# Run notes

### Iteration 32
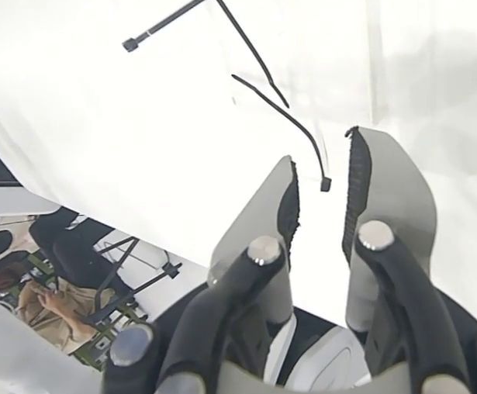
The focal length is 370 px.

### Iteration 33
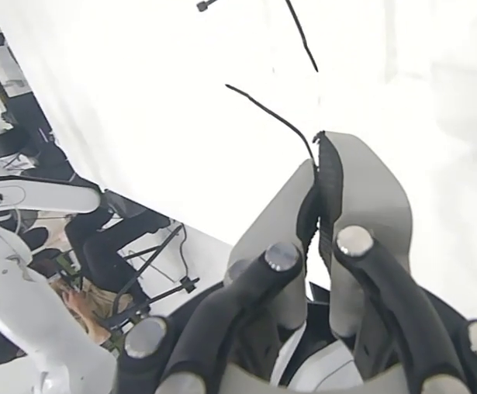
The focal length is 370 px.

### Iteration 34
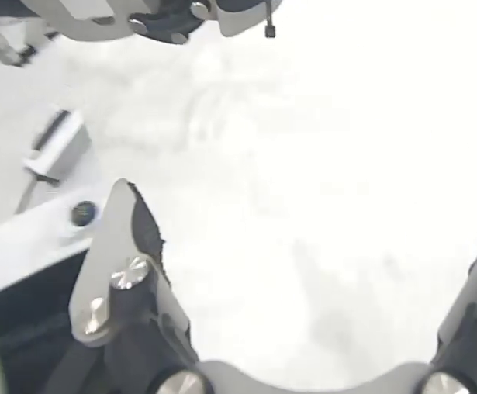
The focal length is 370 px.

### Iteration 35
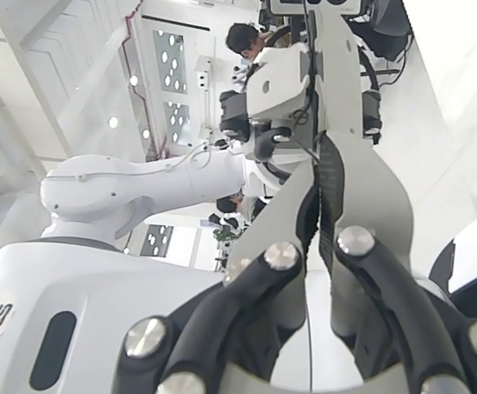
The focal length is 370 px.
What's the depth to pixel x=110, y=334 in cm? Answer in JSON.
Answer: {"estimate_cm": 43.6}
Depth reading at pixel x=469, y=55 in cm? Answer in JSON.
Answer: {"estimate_cm": 28.3}
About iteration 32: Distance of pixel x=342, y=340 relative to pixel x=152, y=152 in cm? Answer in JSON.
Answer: {"estimate_cm": 43.2}
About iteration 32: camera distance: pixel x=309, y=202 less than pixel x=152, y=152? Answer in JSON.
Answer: {"estimate": true}
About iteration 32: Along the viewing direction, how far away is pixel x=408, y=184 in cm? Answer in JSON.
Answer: {"estimate_cm": 9.3}
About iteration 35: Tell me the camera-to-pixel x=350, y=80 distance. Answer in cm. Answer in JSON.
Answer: {"estimate_cm": 13.1}
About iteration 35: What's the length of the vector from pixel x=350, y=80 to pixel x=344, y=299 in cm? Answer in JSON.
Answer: {"estimate_cm": 8.8}
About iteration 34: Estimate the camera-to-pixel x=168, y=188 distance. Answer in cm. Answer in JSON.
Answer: {"estimate_cm": 32.5}
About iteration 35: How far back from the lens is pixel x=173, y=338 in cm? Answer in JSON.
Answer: {"estimate_cm": 7.9}
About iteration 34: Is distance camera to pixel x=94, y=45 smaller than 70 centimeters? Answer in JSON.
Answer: {"estimate": true}
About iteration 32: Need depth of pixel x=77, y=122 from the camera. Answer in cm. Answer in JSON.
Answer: {"estimate_cm": 39.6}
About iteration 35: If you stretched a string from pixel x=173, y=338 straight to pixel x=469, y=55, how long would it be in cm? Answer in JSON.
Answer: {"estimate_cm": 35.0}
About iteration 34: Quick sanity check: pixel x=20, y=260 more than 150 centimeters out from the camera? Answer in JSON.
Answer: {"estimate": false}
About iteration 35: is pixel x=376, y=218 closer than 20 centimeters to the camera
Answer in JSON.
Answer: {"estimate": true}
